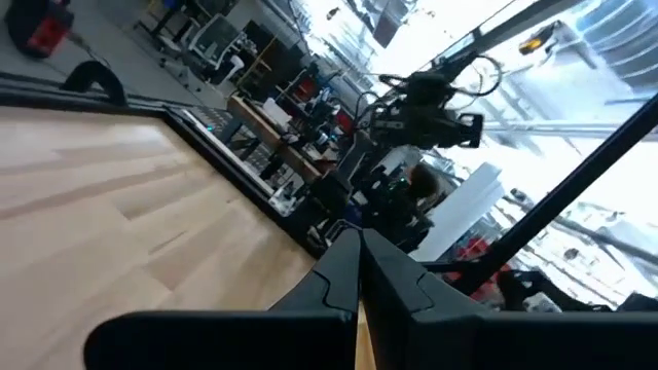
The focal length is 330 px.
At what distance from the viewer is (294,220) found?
720 mm

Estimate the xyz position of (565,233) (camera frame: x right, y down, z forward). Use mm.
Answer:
(3065, 601, 4305)

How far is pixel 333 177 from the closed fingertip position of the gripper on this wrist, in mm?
573

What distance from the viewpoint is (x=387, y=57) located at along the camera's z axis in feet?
14.352

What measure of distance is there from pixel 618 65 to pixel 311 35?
347.1 cm

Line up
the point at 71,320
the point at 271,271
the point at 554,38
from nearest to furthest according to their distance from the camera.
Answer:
the point at 71,320 → the point at 271,271 → the point at 554,38

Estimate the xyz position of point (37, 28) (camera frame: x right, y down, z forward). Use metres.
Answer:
(-1.958, -1.064, 2.200)

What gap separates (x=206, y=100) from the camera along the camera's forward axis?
15.794 ft

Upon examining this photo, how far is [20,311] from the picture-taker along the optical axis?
222 mm

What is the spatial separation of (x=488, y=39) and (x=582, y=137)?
151.8 centimetres

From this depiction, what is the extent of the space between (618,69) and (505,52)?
4.111ft

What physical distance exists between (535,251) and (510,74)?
2.366 meters

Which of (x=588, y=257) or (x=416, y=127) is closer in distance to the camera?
(x=416, y=127)

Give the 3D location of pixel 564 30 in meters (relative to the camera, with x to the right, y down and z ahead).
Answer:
(1.868, -1.260, 2.632)

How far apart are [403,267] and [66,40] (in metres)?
3.954

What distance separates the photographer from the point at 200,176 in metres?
0.612

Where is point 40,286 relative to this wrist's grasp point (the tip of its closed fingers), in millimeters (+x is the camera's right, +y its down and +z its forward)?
(-226, 54, 135)

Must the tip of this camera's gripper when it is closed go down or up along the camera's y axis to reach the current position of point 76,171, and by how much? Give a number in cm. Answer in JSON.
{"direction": "up", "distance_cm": 3.8}

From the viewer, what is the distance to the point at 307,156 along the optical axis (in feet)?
6.091

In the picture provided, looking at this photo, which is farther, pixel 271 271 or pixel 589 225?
pixel 589 225

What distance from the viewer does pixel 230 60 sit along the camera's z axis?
4746 mm

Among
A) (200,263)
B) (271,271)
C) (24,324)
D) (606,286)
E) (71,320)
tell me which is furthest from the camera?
(606,286)

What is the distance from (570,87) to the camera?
3.028 metres

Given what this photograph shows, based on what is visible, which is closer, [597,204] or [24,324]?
[24,324]

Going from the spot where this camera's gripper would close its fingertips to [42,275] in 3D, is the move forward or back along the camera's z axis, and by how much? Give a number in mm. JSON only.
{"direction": "forward", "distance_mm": 142}

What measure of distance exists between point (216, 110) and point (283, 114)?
302.7cm

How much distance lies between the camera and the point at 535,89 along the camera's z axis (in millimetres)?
3509
